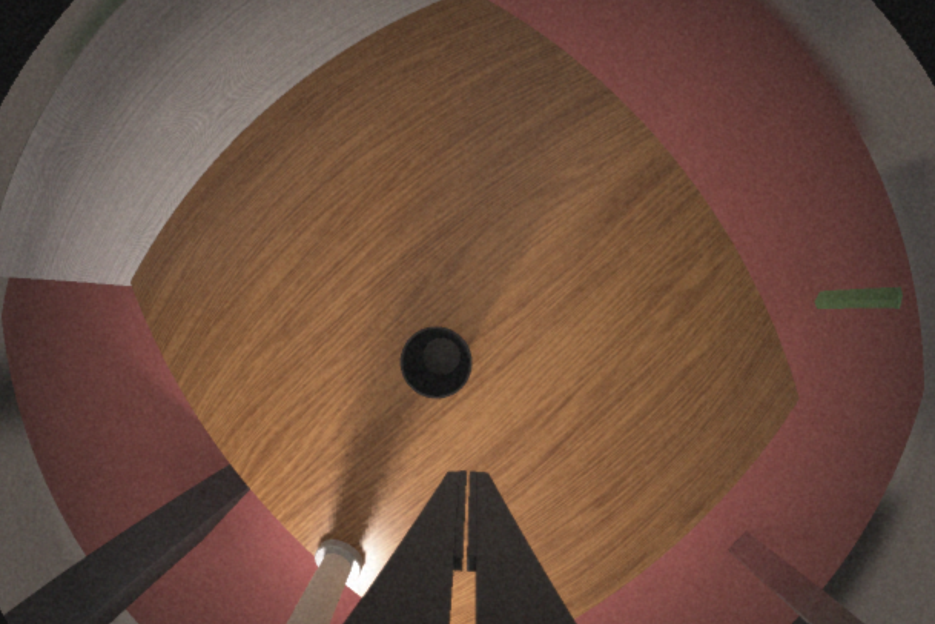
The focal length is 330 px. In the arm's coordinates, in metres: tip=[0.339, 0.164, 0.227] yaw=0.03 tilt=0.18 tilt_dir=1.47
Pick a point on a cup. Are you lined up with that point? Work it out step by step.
Cup: pixel (436, 361)
Where the gripper would land: (465, 361)
Error right in the image ≈ -0.040 m
Error up in the image ≈ -0.008 m
Image right, in the arm's axes = (cos(yaw), sin(yaw)) = (cos(0.03), sin(0.03)) = (1.000, 0.030)
Image up, in the arm's axes = (-sin(yaw), cos(yaw)) = (-0.030, 1.000)
Move = error right × image right + error up × image up = -0.040 × (1.000, 0.030) + (-0.008) × (-0.030, 1.000) = (-0.040, -0.009) m
Target = tip + move = (0.339, 0.164) + (-0.040, -0.009) = (0.299, 0.155) m
Distance to move = √((-0.040)² + (-0.009)²) = 0.041 m
Lined up (within 0.02 m)? 0.041 ≥ 0.02, so no
